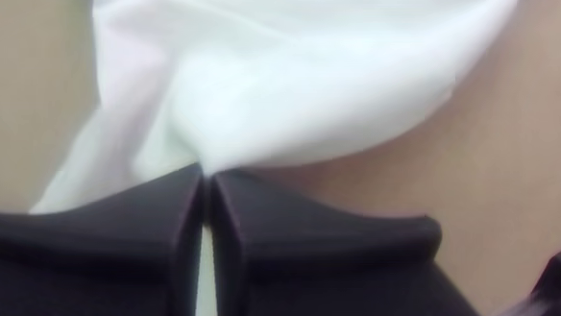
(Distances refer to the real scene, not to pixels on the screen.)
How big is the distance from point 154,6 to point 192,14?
2.3cm

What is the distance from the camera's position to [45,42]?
19.2 centimetres

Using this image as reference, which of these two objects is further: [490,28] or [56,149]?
[56,149]

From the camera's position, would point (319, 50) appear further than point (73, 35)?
No

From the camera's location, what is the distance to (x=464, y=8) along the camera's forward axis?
130 millimetres

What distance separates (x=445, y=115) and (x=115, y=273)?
0.156 metres

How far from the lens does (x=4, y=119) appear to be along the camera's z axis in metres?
0.209

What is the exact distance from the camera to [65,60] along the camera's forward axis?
0.622 feet

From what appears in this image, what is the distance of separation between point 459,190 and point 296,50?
111 millimetres

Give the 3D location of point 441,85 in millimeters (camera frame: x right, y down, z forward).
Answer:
(74, -28, 134)

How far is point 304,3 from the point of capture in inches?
5.50

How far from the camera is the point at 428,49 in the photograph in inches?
5.09

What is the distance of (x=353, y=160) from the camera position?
155 mm

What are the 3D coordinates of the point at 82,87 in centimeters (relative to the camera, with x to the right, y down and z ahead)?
(-13.2, -4.3, 18.8)

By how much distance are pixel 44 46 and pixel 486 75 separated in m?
0.295

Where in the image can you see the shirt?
[345,76]

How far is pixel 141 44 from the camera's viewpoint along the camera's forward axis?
0.151 metres

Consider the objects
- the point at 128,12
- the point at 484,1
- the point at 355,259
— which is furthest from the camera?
the point at 128,12
